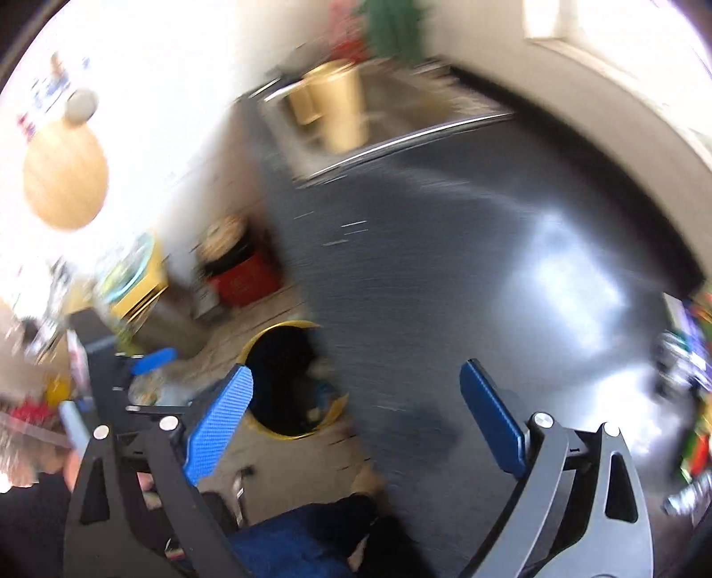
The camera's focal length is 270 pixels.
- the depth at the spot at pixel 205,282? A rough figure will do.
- 1.12 m
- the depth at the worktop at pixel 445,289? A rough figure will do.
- 0.26 m
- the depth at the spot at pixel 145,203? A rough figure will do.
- 0.80 m
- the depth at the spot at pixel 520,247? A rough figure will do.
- 0.27 m
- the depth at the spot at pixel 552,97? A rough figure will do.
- 0.31 m
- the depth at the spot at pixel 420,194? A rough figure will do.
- 0.32 m
